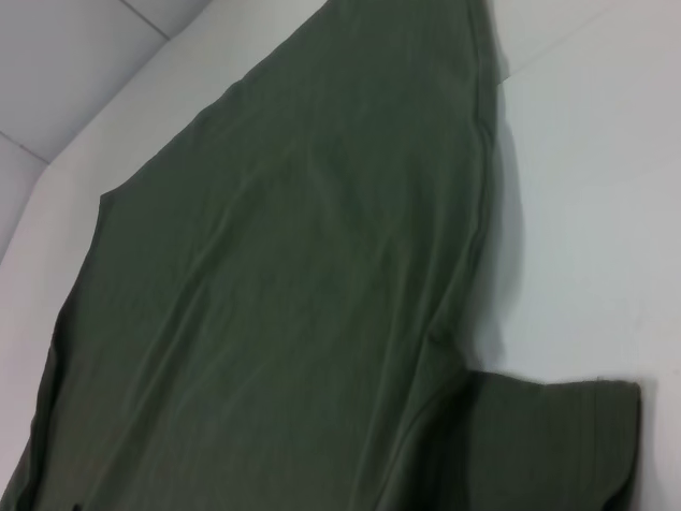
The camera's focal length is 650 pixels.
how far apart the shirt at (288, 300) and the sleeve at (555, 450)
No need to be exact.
205 millimetres
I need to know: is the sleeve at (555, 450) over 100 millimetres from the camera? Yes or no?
yes
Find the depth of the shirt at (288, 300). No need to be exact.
393 millimetres
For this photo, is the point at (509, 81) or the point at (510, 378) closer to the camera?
the point at (510, 378)
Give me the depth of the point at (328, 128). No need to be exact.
474 millimetres
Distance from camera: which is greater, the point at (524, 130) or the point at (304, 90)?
the point at (304, 90)
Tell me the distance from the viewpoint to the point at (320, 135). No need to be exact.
477 millimetres
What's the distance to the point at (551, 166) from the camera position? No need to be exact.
296 millimetres
